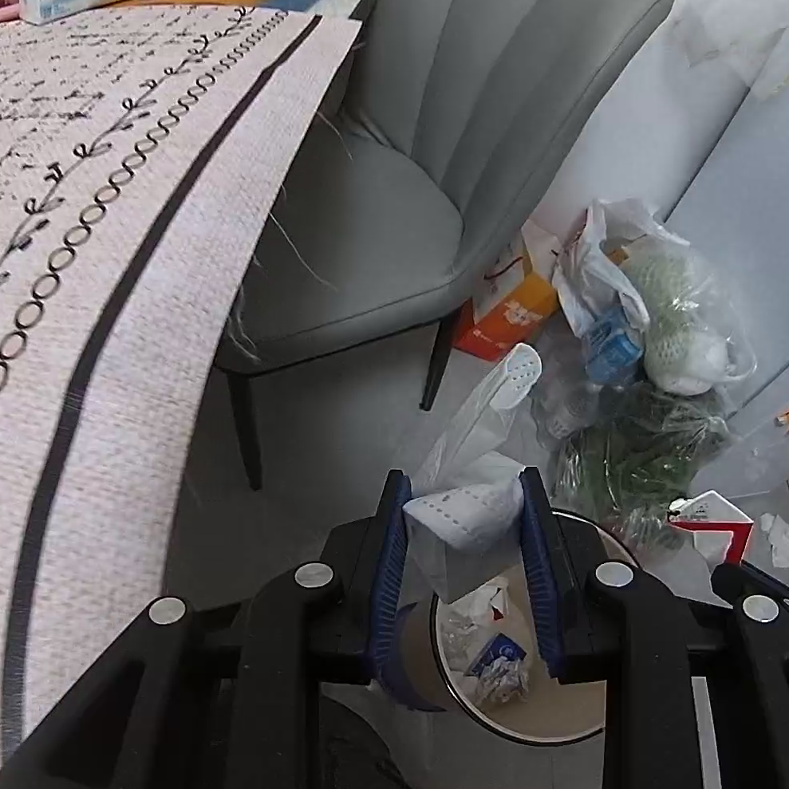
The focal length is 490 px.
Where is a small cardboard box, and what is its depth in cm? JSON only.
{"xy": [515, 297], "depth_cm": 98.0}
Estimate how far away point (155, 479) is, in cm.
9.9
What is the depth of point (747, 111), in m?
0.77
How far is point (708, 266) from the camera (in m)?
0.78
